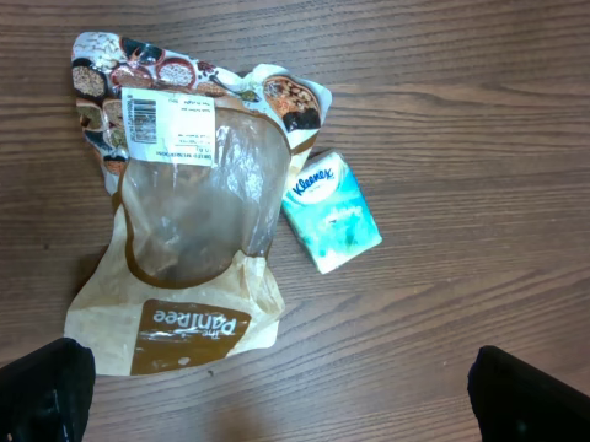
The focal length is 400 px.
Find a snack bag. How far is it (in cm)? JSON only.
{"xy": [198, 133], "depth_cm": 22.0}
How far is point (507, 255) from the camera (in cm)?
35.7
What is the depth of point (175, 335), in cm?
26.1
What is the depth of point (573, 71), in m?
0.33
